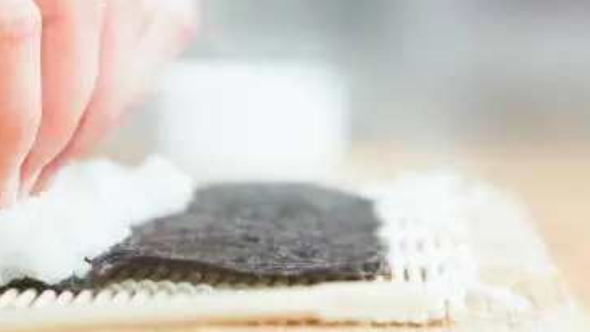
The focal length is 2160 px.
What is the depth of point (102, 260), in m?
0.488
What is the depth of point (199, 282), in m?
0.484
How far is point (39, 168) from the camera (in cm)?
53.7
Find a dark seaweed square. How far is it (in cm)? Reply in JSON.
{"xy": [257, 237], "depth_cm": 52.2}
